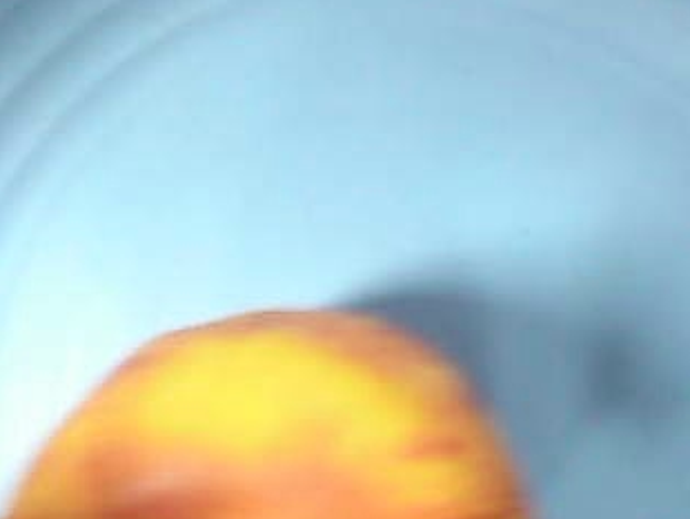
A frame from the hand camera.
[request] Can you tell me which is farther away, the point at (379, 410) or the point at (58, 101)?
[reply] the point at (58, 101)
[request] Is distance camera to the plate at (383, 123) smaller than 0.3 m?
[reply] yes
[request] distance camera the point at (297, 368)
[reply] 0.104 m
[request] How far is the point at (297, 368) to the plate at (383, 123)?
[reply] 0.071 m
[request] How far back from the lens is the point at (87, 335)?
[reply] 0.168 m
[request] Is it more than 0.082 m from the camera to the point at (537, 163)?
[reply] yes
